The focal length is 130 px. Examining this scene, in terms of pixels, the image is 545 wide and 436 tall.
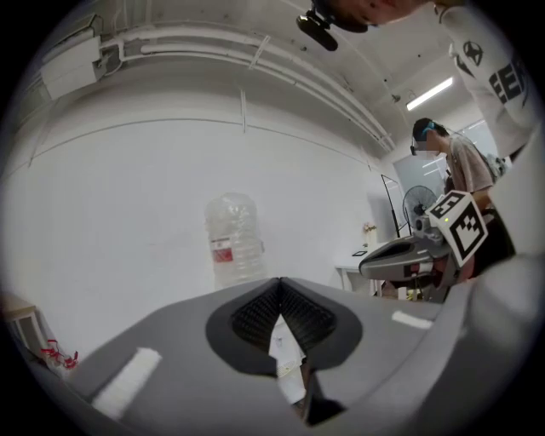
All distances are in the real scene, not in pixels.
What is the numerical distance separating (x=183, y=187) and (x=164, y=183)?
0.12m

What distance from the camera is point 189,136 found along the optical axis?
742mm

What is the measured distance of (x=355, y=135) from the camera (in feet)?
7.71

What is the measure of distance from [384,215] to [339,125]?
193.7 cm

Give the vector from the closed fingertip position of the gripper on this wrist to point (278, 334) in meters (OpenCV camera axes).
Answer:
(0.011, 0.477, 0.348)

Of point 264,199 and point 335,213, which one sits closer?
point 264,199

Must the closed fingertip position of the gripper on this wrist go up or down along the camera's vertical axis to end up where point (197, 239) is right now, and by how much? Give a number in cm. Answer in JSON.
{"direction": "down", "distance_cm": 7.4}

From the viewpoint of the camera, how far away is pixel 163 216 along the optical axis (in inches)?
23.00

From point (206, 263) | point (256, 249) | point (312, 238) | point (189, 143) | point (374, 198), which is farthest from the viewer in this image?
point (374, 198)

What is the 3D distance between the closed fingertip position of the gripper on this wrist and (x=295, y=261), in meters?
0.84

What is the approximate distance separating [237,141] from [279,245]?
86.1 cm

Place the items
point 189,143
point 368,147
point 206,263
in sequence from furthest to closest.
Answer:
point 368,147 > point 189,143 > point 206,263

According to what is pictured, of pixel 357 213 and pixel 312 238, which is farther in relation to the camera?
pixel 357 213

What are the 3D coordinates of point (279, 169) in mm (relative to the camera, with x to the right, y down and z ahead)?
(43, -392, 1028)

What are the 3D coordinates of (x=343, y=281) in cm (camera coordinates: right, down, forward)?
(63.8, 59.9, 103.0)

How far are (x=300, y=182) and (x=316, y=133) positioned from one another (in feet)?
3.20

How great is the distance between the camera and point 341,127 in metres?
2.06

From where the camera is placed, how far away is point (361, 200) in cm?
159.1

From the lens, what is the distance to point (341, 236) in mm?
1197

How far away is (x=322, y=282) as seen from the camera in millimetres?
961

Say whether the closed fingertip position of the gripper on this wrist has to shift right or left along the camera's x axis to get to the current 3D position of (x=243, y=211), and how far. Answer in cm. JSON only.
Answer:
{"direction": "left", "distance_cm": 14.2}

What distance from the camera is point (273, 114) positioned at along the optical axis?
1.22 meters

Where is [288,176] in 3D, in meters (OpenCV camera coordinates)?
(0.116, -0.341, 1.053)

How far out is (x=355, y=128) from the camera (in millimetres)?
2468

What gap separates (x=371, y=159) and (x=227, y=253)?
345.6 centimetres

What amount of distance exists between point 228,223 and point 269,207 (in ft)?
1.41

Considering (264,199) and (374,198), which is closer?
(264,199)
